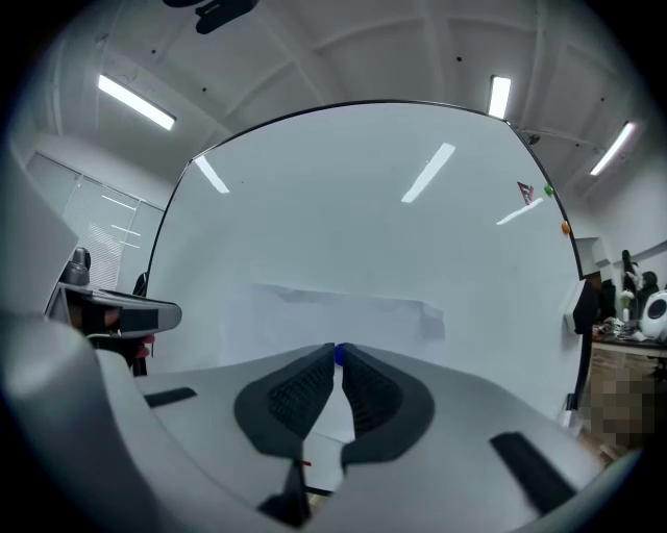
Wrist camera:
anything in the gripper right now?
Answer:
Small blue object at the fingertips
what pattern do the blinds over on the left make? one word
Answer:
Stripes
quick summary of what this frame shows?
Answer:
A fisheye view of a gripper with dark fingers in front of a large whiteboard, in a white room with strip lights on the ceiling.
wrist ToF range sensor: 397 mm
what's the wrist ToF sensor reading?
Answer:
397 mm
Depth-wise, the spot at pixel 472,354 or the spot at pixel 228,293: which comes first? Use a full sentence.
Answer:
Comparing the spot at pixel 472,354 with the spot at pixel 228,293, the nearer to the camera is the spot at pixel 472,354.
